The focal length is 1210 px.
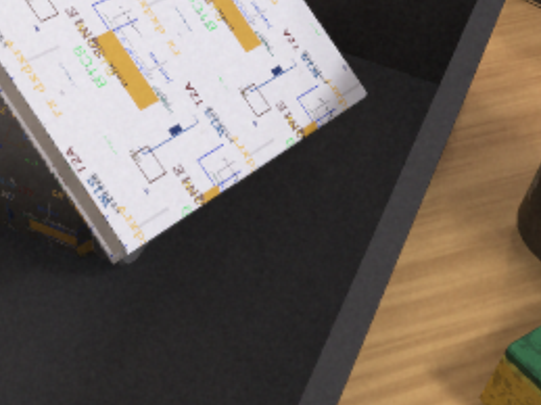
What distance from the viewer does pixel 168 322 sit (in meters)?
0.54

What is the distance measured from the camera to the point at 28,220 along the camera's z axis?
52.1 centimetres

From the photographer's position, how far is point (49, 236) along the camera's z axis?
52.6cm

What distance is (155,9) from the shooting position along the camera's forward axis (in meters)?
0.52

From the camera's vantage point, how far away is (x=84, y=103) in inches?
18.58

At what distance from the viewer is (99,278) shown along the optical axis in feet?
1.82

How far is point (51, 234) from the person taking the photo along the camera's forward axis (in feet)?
1.72
